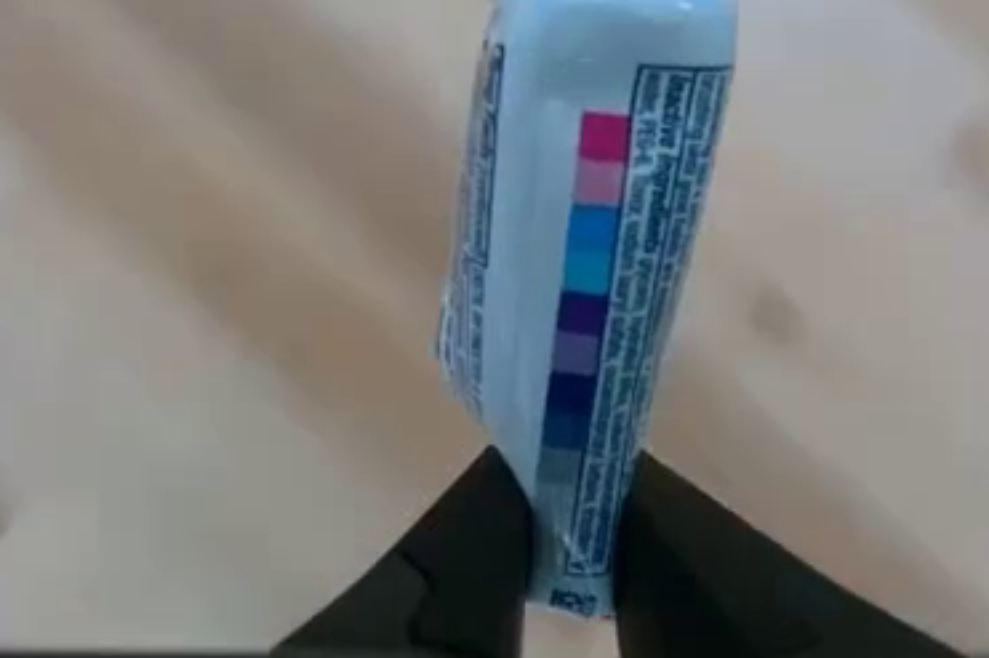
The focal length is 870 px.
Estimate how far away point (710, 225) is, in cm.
20.8
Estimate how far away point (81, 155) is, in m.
0.229
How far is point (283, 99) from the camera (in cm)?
21.7
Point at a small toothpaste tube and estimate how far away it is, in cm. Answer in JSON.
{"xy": [609, 46], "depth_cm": 7.2}
